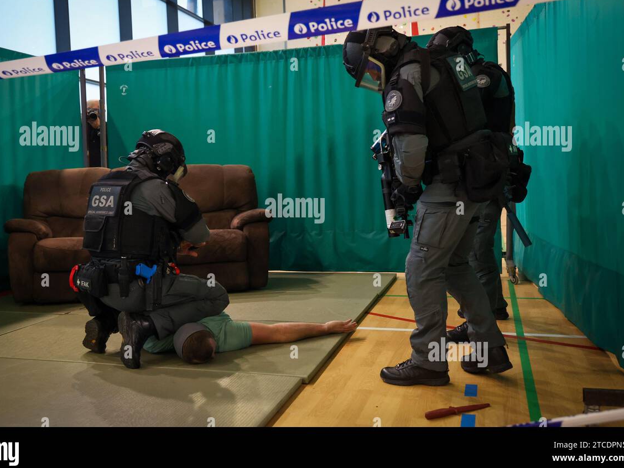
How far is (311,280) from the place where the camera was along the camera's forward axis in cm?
587

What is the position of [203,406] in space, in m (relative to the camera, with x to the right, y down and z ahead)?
(-0.48, 0.77, 2.49)

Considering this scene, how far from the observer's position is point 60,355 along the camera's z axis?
130 inches

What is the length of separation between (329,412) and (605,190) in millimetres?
2043

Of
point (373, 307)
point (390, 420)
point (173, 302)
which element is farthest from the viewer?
point (373, 307)

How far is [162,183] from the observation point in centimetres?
307

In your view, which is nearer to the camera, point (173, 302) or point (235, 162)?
point (173, 302)

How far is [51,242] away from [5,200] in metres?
1.22

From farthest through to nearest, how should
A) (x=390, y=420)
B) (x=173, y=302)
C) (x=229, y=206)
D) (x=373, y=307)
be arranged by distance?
(x=229, y=206)
(x=373, y=307)
(x=173, y=302)
(x=390, y=420)

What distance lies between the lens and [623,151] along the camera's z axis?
2963 mm

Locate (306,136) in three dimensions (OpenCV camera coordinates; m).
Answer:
(-0.06, -1.10, 6.44)

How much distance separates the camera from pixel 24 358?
3.26 metres

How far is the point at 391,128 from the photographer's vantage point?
8.70 feet

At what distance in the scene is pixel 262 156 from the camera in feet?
21.5

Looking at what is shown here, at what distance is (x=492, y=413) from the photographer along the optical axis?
245 cm

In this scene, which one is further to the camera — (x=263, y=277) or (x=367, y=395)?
(x=263, y=277)

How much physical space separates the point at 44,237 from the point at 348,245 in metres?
3.15

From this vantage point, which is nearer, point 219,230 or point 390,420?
point 390,420

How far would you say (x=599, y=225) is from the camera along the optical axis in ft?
11.1

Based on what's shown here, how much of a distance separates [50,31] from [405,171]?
5703 millimetres

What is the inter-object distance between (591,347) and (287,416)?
201 cm

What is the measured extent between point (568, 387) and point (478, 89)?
165cm

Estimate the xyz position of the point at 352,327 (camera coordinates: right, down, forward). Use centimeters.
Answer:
(26, 61, 369)
